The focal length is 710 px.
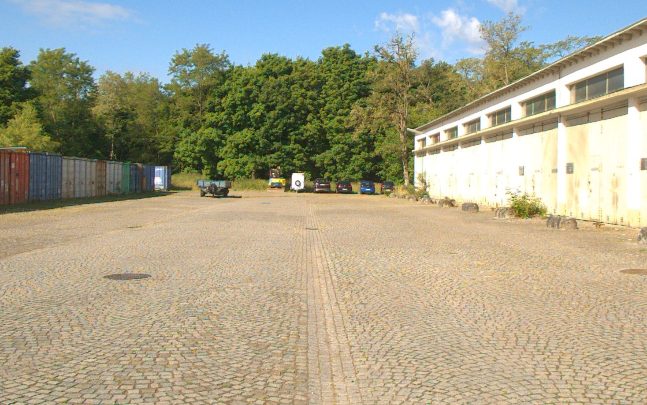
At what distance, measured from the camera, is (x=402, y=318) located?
26.1ft

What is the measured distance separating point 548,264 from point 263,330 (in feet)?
22.5

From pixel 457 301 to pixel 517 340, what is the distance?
86.3 inches

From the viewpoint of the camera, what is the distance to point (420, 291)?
9829 mm

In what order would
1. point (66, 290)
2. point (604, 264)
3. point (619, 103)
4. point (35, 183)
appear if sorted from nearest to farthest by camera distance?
point (66, 290), point (604, 264), point (619, 103), point (35, 183)

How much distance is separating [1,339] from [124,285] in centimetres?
352

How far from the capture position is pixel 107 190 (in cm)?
5176

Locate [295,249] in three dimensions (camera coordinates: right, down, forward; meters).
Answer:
(-0.65, 1.02, 16.17)

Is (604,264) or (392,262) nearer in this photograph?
(604,264)

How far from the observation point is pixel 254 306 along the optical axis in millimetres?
8506

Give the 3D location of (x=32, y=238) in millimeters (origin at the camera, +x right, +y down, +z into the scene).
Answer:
(-7500, 890, 18351)

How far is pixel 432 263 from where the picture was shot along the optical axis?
42.5 feet

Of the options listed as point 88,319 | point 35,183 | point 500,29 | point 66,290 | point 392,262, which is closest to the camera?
point 88,319

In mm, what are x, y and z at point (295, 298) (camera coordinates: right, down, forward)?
(-370, 1194, 9334)

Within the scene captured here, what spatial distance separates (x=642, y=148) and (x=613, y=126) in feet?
7.02

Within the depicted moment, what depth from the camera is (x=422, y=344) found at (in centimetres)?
680

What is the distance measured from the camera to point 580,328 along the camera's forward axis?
718 cm

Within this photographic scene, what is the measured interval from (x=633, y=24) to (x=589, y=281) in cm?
1278

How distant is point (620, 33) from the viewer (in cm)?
2125

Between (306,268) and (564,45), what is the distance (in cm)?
6979

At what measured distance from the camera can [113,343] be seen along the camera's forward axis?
658cm

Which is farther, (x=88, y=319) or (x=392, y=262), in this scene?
(x=392, y=262)

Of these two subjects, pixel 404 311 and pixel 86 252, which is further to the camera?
pixel 86 252
